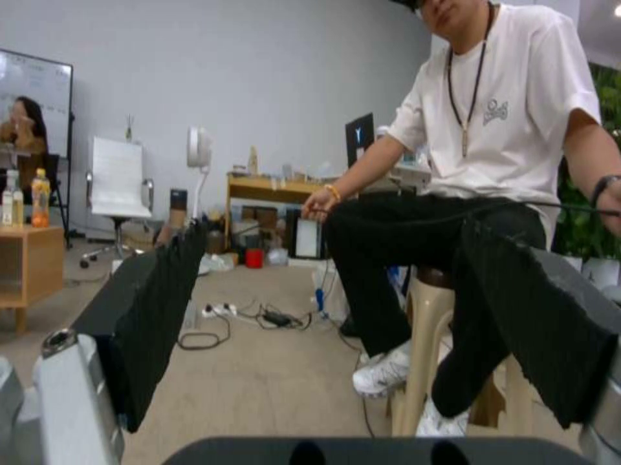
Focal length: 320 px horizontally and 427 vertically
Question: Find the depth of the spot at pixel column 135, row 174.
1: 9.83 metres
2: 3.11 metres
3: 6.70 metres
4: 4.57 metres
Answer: 2

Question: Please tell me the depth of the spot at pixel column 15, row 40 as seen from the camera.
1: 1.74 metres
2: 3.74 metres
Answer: 2

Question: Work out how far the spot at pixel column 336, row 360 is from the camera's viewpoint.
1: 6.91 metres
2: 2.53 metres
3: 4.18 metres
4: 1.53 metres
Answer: 4

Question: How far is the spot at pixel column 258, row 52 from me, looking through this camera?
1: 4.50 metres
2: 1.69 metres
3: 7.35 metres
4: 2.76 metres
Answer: 1

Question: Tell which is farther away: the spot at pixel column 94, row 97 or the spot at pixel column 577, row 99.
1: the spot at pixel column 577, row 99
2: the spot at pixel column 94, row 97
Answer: 2

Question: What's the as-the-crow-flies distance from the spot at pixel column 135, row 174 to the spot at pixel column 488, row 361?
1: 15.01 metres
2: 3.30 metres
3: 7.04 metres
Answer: 2

